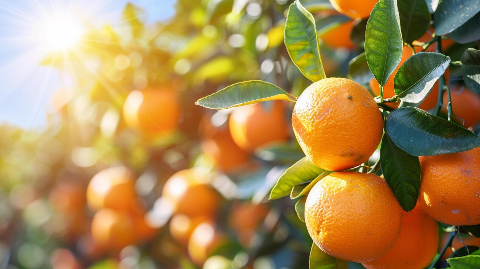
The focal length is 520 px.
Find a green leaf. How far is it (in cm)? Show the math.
Position in the image: (244, 94)
Edge pixels: (194, 102), (294, 96)
Apparent span = √((294 − 194)² + (102 − 96)²) = 100 px
Real span ≈ 7.7 cm
Distance from the camera = focal length × real span ÷ apparent span = 520 × 7.7 ÷ 100 = 40.0 cm
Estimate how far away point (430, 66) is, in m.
0.366
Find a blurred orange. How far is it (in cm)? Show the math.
Position in the image: (259, 124)
Edge pixels: (231, 132), (285, 117)
Apparent span = √((285 − 231)² + (132 − 117)²) = 56 px
Real span ≈ 7.3 cm
Distance from the camera = focal length × real span ÷ apparent span = 520 × 7.3 ÷ 56 = 67.8 cm
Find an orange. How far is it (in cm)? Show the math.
Position in the image: (353, 216)
Edge pixels: (306, 197), (399, 234)
Apparent span = √((399 − 306)² + (234 − 197)²) = 100 px
Real span ≈ 7.1 cm
Distance from the camera = focal length × real span ÷ apparent span = 520 × 7.1 ÷ 100 = 36.9 cm
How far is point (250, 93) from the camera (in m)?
0.410
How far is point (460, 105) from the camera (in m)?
0.511
